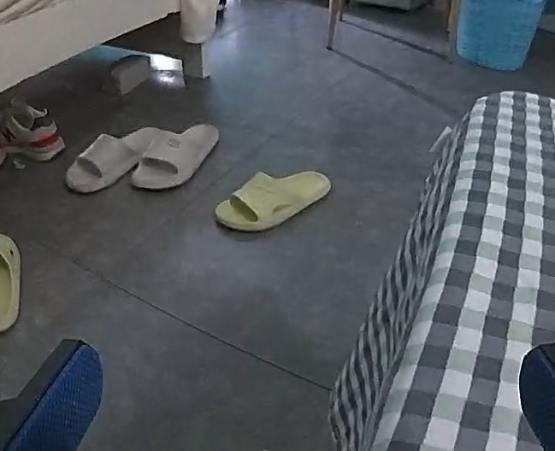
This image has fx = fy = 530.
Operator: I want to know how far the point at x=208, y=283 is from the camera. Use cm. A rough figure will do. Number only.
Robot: 92
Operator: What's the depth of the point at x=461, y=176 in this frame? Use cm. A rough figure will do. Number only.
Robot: 26
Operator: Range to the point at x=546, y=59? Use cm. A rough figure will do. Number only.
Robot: 192
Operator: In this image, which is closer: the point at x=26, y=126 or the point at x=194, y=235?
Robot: point at x=194, y=235
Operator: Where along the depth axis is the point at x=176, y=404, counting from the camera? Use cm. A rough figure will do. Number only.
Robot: 73
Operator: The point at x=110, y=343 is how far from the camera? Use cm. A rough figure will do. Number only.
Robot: 81
